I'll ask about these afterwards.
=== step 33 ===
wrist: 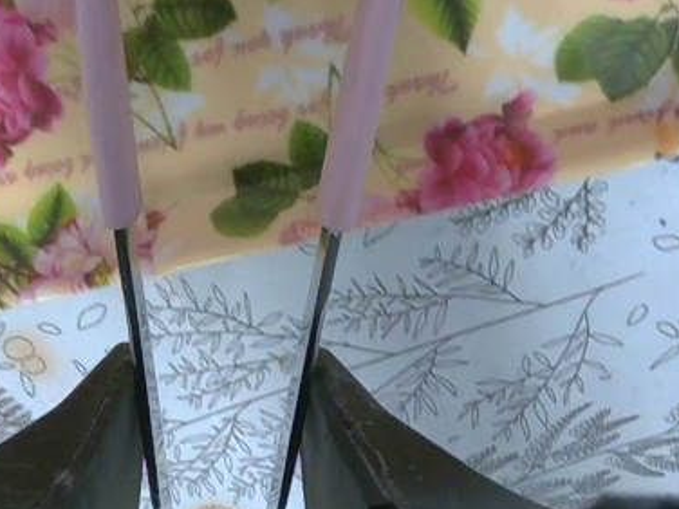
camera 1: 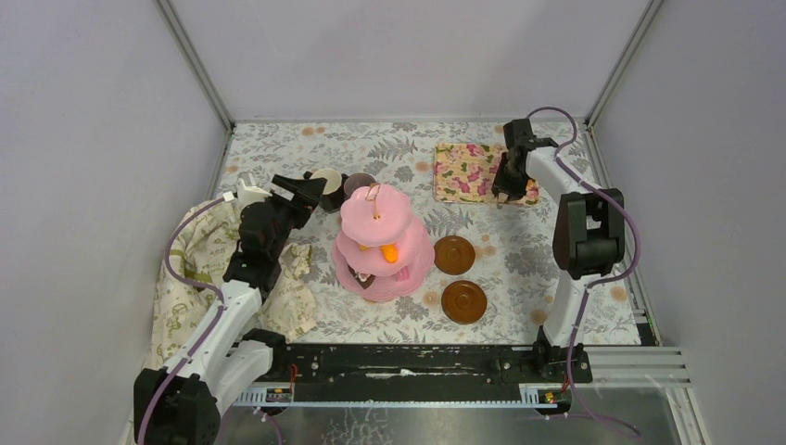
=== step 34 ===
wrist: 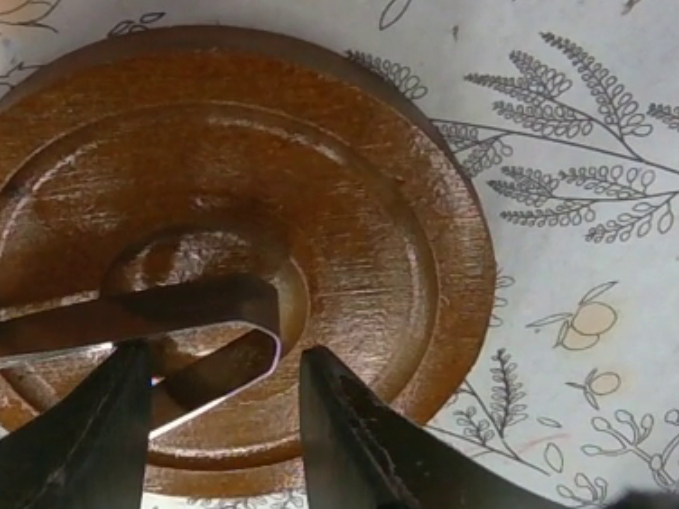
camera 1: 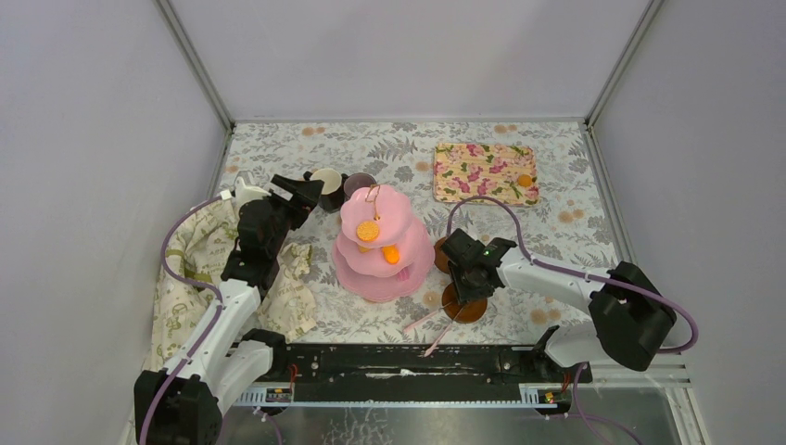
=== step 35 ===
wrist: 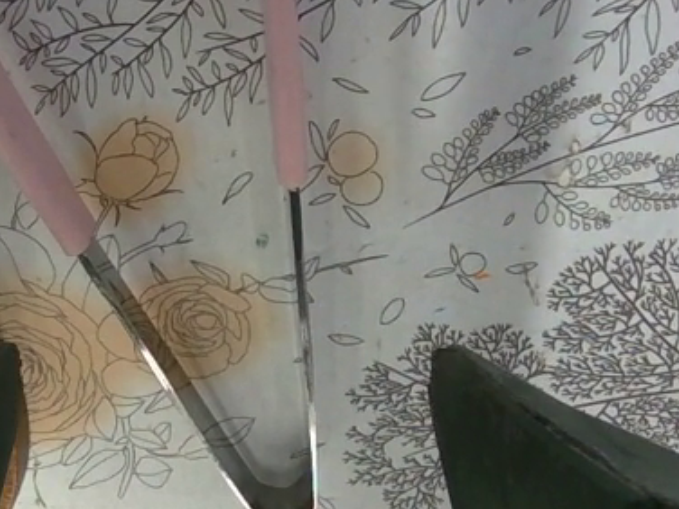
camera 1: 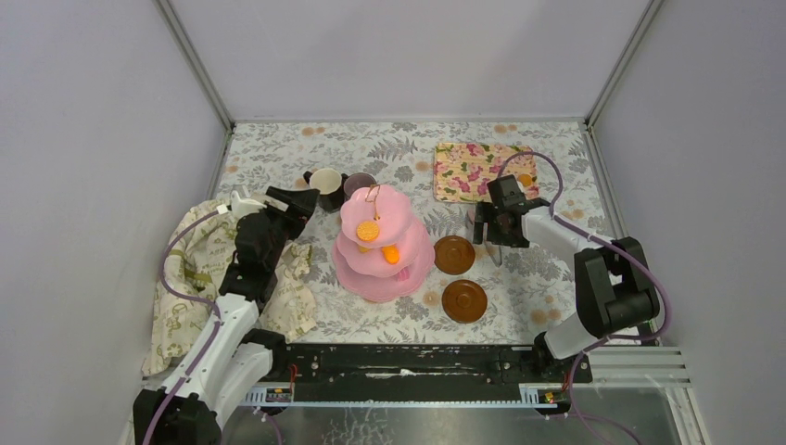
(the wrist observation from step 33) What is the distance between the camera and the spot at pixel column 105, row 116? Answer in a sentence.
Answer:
I'd say 11.6 centimetres.
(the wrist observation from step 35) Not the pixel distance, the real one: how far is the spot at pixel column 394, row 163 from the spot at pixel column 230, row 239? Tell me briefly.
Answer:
Around 3.8 centimetres.
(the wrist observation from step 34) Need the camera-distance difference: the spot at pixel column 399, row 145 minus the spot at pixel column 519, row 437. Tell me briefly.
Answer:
About -5.9 centimetres.
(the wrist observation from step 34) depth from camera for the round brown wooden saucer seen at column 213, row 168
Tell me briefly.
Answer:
13.5 centimetres, roughly.
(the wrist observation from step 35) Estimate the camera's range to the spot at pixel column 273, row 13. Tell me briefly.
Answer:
Maybe 14.8 centimetres.
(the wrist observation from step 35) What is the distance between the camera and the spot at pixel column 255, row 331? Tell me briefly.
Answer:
17.5 centimetres.
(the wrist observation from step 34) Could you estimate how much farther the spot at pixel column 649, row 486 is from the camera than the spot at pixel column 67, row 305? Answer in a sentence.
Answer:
That's about 6.1 centimetres.
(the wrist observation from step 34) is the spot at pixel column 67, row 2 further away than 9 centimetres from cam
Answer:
Yep.
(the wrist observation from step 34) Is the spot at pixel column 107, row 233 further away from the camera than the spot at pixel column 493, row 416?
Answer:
Nope.
